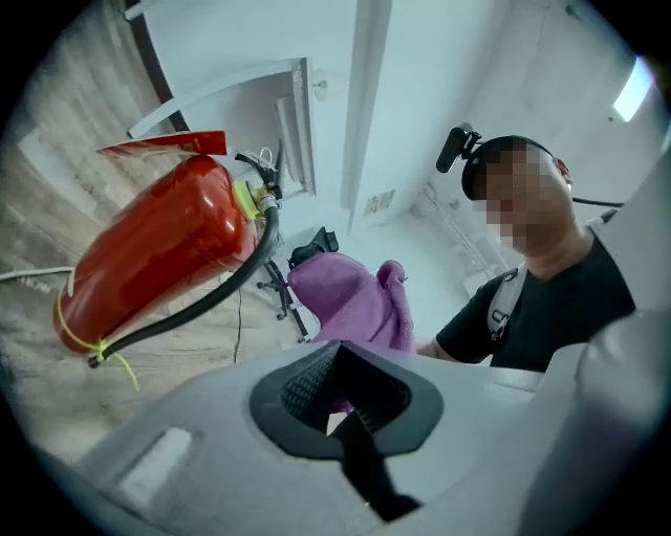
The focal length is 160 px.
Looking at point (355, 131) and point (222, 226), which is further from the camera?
point (355, 131)

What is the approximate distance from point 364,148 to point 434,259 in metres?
2.343

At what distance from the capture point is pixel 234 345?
0.597 m

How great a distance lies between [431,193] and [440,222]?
1.902ft

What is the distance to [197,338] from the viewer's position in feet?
1.344

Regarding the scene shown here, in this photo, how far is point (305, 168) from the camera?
2.708ft

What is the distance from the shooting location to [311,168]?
825mm

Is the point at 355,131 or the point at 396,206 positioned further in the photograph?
the point at 396,206

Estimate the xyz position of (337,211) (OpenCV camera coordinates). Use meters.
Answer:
(-0.001, -0.757, 2.213)

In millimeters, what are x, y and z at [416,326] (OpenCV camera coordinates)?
(1225, 951, 2210)

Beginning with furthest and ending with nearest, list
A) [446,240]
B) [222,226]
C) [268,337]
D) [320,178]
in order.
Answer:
[446,240], [320,178], [268,337], [222,226]

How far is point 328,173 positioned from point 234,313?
61.46 inches

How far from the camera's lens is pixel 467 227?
2.207 metres

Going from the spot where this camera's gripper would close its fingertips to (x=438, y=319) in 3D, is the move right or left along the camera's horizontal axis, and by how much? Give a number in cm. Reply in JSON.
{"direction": "right", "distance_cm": 165.0}

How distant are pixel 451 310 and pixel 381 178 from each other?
7.867 feet

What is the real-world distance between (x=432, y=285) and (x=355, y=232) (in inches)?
64.89

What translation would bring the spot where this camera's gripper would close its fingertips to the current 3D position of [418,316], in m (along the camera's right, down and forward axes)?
(1.278, 0.770, 2.168)

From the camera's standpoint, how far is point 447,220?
245.3 cm

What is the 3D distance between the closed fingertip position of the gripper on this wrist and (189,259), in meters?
0.153

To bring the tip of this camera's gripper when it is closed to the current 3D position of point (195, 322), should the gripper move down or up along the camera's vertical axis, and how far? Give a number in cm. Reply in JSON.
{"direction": "down", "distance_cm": 15.4}

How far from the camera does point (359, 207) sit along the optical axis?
2.182m

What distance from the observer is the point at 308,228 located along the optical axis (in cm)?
221.5

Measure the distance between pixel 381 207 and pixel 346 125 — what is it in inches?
60.05

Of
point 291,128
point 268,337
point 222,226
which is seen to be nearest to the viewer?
point 222,226

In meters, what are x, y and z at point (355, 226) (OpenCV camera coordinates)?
(0.318, -0.643, 2.630)

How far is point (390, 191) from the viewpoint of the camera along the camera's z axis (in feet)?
7.187

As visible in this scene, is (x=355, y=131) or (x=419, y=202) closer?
(x=355, y=131)
